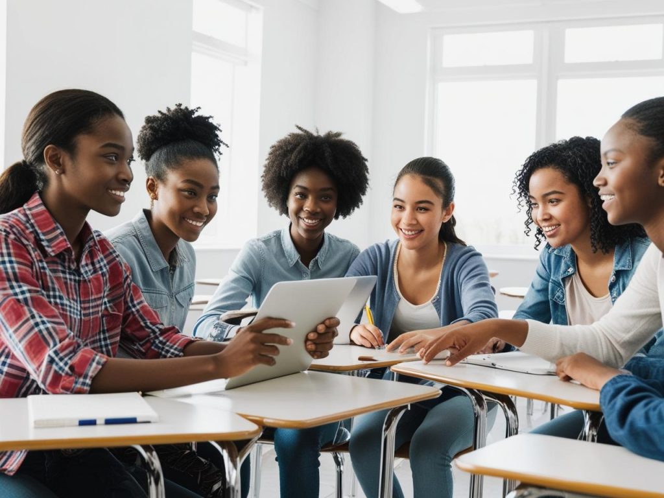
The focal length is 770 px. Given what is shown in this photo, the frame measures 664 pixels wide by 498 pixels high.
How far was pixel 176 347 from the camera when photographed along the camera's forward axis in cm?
185

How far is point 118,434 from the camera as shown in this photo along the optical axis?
4.10 feet

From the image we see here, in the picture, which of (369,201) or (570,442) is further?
(369,201)

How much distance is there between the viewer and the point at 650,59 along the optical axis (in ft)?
24.8

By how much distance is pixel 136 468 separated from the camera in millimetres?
1699

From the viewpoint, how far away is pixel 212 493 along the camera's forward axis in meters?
1.79

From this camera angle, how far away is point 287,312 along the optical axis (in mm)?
1721

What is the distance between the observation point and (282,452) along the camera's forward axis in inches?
82.7

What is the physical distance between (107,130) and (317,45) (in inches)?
271

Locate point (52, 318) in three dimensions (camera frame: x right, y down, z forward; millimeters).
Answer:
(-542, 135, 1496)

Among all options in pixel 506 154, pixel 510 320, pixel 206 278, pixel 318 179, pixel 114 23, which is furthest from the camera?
pixel 506 154

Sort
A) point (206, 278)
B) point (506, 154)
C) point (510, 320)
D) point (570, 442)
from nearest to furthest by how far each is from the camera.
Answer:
point (570, 442), point (510, 320), point (206, 278), point (506, 154)

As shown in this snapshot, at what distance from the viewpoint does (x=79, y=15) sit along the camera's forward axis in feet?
16.1

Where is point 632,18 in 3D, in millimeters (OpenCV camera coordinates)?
(2945, -2259, 7555)

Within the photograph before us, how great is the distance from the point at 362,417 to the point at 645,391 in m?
1.03

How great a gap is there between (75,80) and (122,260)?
346 cm

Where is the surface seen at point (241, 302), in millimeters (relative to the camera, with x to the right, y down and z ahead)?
(-315, 186, 2682)

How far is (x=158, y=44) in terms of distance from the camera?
565 cm

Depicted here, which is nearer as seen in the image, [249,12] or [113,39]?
[113,39]

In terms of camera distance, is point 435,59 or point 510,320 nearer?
point 510,320

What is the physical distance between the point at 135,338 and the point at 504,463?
3.24 feet

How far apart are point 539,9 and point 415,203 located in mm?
5885

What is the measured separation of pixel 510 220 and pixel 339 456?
238 inches
